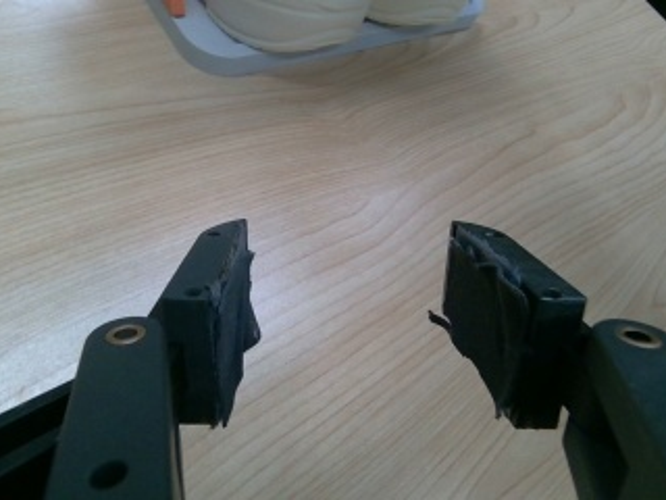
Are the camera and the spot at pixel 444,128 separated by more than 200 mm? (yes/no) Yes
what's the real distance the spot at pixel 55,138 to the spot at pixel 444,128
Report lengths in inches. 8.2 in
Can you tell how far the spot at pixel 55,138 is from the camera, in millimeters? 176 mm
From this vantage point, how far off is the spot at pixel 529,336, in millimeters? 78 mm
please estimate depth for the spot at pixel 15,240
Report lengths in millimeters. 153 mm
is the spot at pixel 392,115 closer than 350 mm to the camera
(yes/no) Yes
